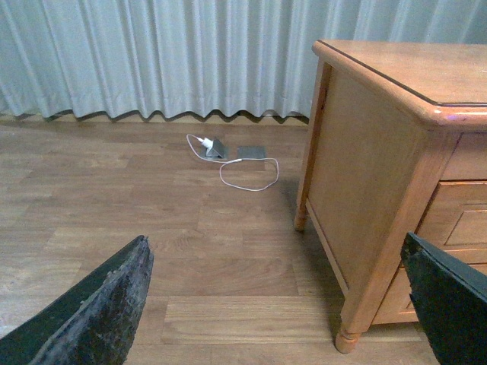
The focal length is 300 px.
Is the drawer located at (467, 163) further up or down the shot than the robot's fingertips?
up
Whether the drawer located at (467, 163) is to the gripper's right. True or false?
true
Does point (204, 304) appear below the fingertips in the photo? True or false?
true
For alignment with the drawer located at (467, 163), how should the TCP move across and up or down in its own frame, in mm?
right 250 millimetres and down 81 millimetres
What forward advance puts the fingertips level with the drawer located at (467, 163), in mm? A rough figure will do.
236 millimetres
